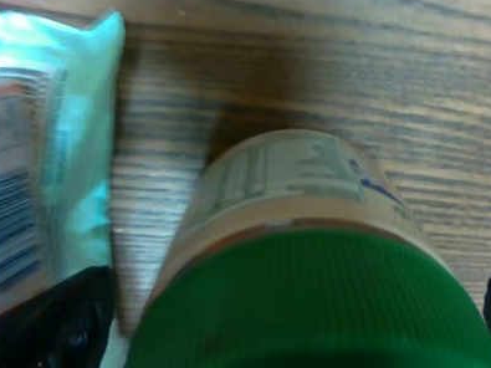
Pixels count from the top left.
1. In the tool frame, where vertically is the barcode at [4, 189] compared with the gripper's line of pointing (millimetres)? Leave out the unit. Use signs: + is down.
-28
2. Which side of the fingers is the barcode at [4, 189] on, and how far over (millimetres)? Leave out the unit. Use signs: + is right.
-61
